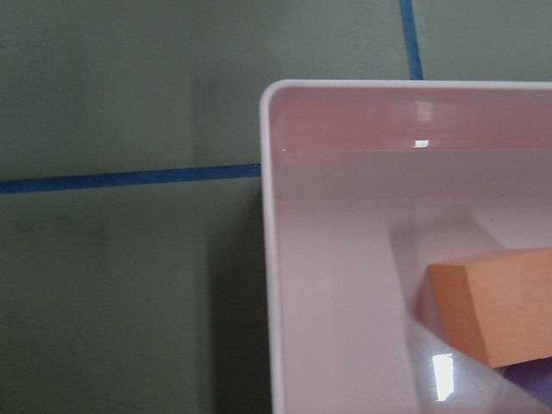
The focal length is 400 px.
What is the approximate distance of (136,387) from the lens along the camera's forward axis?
11.25 inches

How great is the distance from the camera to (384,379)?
0.289 metres

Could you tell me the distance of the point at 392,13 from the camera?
0.323 metres

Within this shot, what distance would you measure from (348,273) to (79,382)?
8.20 inches

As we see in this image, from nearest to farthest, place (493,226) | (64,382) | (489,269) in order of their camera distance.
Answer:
(489,269) → (64,382) → (493,226)

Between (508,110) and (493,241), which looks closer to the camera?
(508,110)

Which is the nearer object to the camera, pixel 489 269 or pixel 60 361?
pixel 489 269

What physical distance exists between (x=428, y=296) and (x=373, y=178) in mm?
97

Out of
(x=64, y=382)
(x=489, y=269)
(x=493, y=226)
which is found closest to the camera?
(x=489, y=269)

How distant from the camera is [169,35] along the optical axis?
315 mm

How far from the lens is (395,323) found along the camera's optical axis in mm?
294

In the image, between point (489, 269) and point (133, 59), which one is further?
point (133, 59)

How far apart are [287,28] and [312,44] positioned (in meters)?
0.024

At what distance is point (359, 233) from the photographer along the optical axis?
30.0cm

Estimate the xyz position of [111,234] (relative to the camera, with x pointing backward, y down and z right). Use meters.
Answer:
(-0.297, 0.018, -0.122)

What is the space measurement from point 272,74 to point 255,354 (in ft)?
0.695

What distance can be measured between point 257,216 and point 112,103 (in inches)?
5.54

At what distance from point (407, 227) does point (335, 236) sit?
55mm

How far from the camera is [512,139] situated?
29.3 cm

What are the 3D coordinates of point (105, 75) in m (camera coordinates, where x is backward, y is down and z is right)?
(-0.310, -0.103, -0.132)

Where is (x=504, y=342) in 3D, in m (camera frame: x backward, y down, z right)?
(-0.237, 0.079, 0.135)

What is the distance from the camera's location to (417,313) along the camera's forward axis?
295 mm

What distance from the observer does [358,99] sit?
223mm
